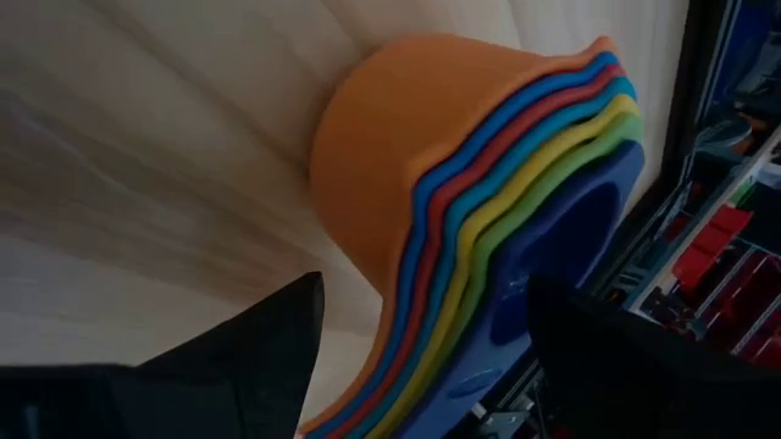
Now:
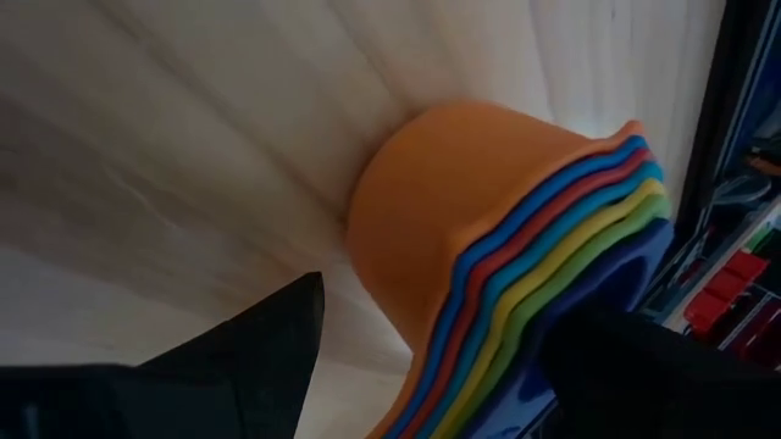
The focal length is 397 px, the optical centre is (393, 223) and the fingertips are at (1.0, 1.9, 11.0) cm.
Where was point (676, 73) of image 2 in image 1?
[653, 11]
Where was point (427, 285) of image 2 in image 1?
[390, 224]
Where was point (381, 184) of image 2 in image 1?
[339, 123]
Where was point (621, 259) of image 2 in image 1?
[590, 183]
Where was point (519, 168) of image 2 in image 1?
[479, 91]
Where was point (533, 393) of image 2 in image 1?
[507, 336]
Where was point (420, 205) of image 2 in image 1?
[379, 141]
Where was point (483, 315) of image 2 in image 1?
[448, 246]
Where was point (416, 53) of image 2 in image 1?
out of view
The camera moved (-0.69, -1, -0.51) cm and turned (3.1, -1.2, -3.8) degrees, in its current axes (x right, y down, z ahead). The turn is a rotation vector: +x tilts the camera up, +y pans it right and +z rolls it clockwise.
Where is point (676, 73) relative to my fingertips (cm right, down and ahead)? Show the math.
In image 1: (653, 11)
Lens distortion: small, but the parallax is too slight for a reliable depth
Depth ≈ 22.0 cm
Right of the camera ≈ 16.0 cm
Down from the camera ≈ -8.4 cm
From the fingertips = (right, down, depth) - fingertips = (16.0, -8.4, 22.0) - (1.0, 1.9, 11.0) = (15.0, -10.3, 11.0) cm
Is that point where the fingertips would close? no
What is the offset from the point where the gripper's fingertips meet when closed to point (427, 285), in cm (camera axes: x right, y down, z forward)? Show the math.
In image 1: (390, 224)
Lens distortion: small
With the camera's turn undone = (390, 224) rotated by (-3.1, 1.2, 3.8) degrees = (398, 246)
Parallax in y = 246 - 285 = -39 px
Pixels from centre = 246 - 223 = 23 px
Depth = (focal length · move down - pixels from centre · move ahead) / parallax = (397 · (-1) - 23 · (-0.51)) / (-39) = (-397 - (-11.73)) / (-39) = -385.27 / (-39) = 9.9 cm
Right of the camera = (x - centre x) · depth / focal length = (427 - 393) · 9.9 / 397 = 0.8 cm
Down from the camera = (y - centre y) · depth / focal length = (285 - 223) · 9.9 / 397 = 1.5 cm
From the fingertips = (right, down, depth) - fingertips = (0.8, 1.5, 9.9) - (1.0, 1.9, 11.0) = (-0.2, -0.4, -1.1) cm
Is that point where the fingertips would close? yes
